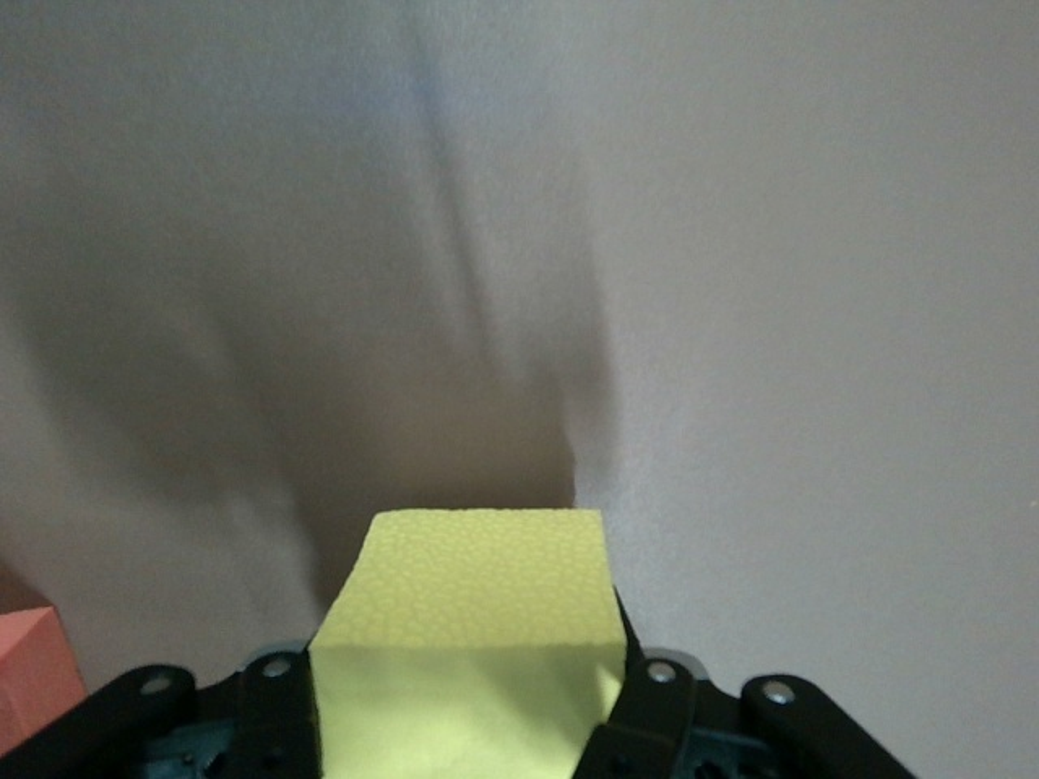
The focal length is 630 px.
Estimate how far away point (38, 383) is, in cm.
15.5
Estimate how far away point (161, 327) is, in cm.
15.6
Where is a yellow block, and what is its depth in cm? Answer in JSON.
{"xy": [466, 649], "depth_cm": 11.1}
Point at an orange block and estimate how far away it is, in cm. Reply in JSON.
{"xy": [41, 685], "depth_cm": 16.3}
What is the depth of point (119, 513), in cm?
16.6
